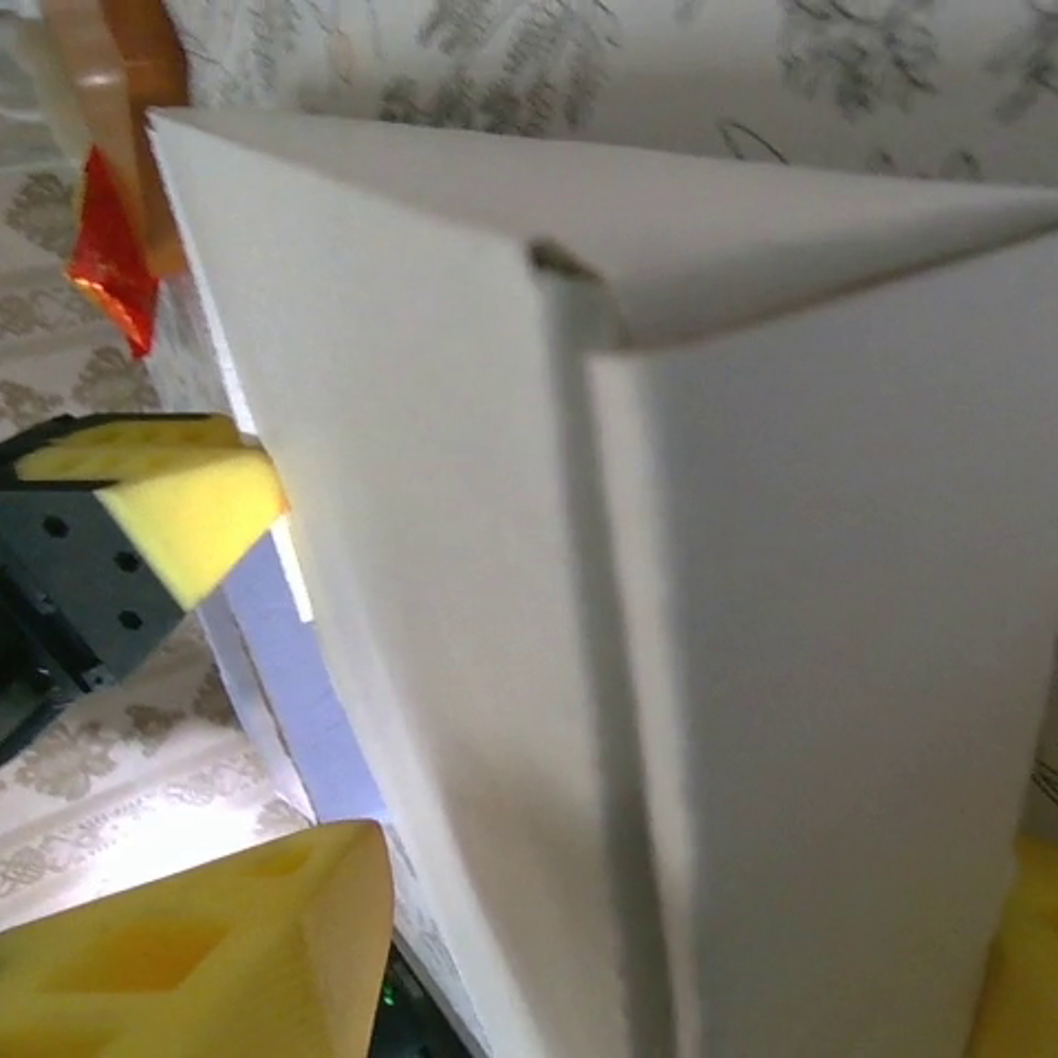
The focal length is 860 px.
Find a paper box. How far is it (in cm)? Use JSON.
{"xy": [688, 463], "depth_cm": 4.0}
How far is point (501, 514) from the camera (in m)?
0.06
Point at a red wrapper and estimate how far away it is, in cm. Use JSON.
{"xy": [111, 274], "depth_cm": 36.3}
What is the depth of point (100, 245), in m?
0.35
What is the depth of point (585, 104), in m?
0.11
